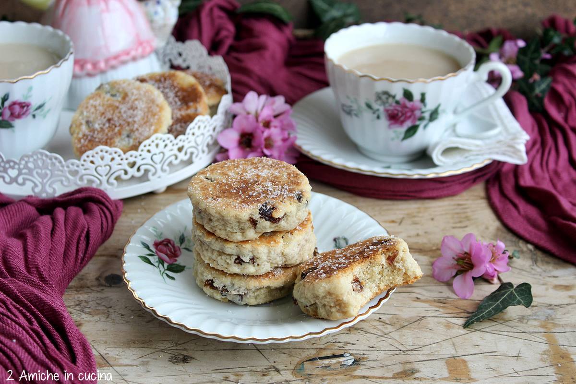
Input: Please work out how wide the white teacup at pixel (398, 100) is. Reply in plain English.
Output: Edge to edge, the white teacup at pixel (398, 100) spans 0.094 meters.
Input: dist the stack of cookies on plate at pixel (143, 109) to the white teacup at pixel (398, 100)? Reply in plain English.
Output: The distance separating the stack of cookies on plate at pixel (143, 109) and the white teacup at pixel (398, 100) is roughly 0.167 meters.
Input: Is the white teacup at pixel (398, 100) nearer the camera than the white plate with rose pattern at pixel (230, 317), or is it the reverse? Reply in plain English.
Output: Between the white teacup at pixel (398, 100) and the white plate with rose pattern at pixel (230, 317), the lens is nearest to the white plate with rose pattern.
